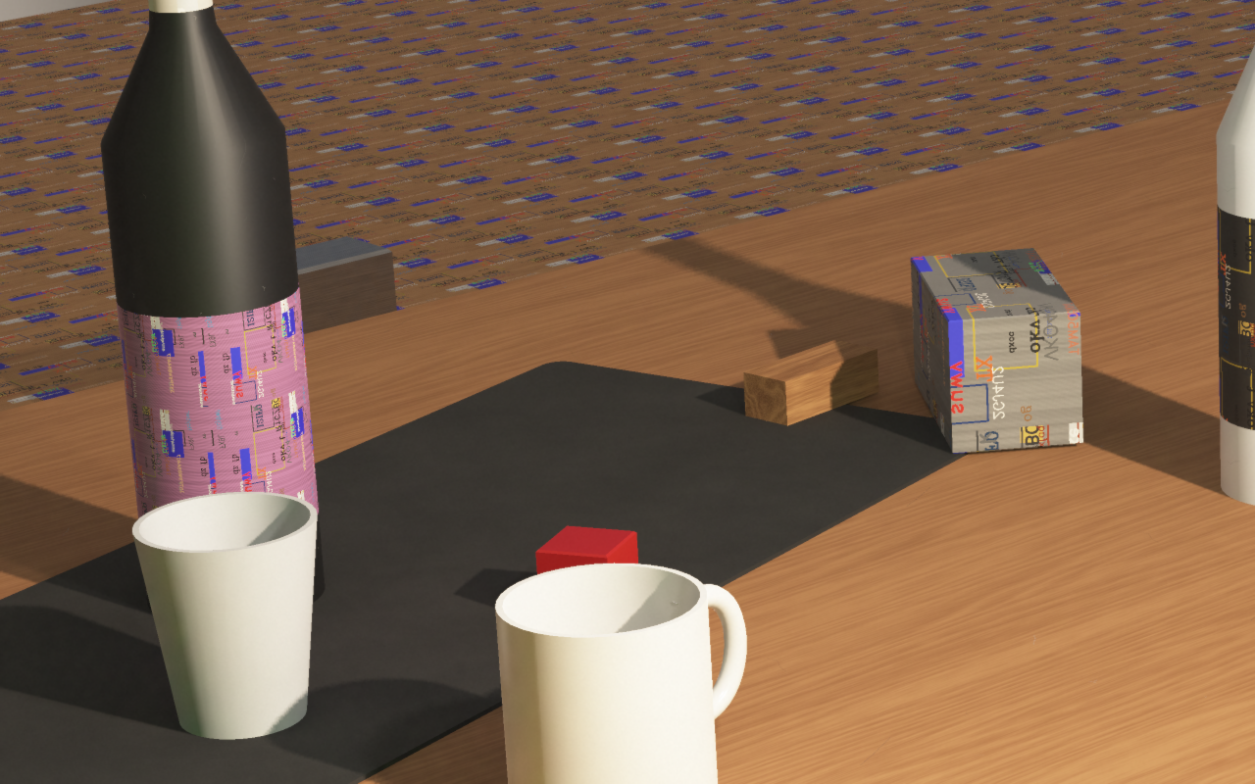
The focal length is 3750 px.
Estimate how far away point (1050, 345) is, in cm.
198.4
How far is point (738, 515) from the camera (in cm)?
192.2
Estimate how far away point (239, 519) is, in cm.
170.8
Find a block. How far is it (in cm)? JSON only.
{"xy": [811, 382], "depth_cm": 207.1}
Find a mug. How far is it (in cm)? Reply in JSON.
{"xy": [614, 680], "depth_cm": 152.4}
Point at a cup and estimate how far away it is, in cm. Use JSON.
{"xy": [232, 608], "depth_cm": 164.3}
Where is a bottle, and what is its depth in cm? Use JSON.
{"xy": [206, 273], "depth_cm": 176.0}
